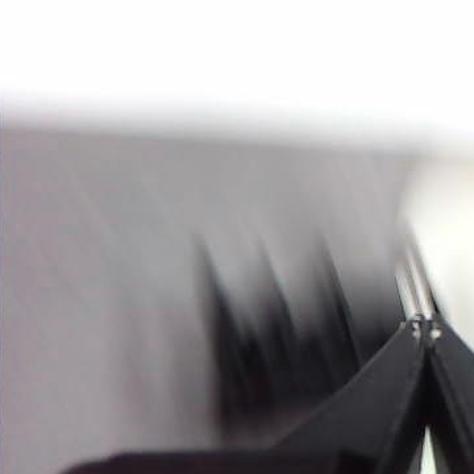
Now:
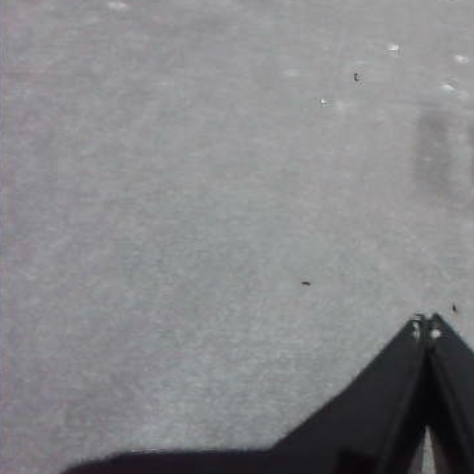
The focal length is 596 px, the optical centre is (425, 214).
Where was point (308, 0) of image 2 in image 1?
[6, 166]
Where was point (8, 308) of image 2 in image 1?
out of view
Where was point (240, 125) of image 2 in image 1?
out of view
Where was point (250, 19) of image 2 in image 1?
out of view
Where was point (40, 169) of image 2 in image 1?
out of view
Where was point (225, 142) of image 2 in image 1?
out of view
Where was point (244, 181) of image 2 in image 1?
out of view
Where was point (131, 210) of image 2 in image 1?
out of view
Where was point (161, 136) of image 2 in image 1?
out of view
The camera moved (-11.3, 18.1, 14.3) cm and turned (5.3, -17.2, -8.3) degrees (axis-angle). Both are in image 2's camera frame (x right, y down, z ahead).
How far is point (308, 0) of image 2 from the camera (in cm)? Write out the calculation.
Same point in image 1: (6, 166)
Lens distortion: small
Corrected for the turn = (6, 166) rotated by (-5.3, 17.2, 8.3) degrees = (239, 185)
Disparity in y = 185 − 0 = 185 px
Pixels from centre = 185 − 214 = -29 px
Depth = (focal length × move down − pixels from centre × move ahead) ÷ disparity = (596 × 18.1 − (-29) × 14.3) ÷ 185 = (10787.6 − (-414.7)) ÷ 185 = 11202.3 ÷ 185 = 60.6 cm
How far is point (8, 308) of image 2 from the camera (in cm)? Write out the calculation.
Same point in image 1: out of view, so can't triangulate
Depth by eye ≈ 24.5 cm
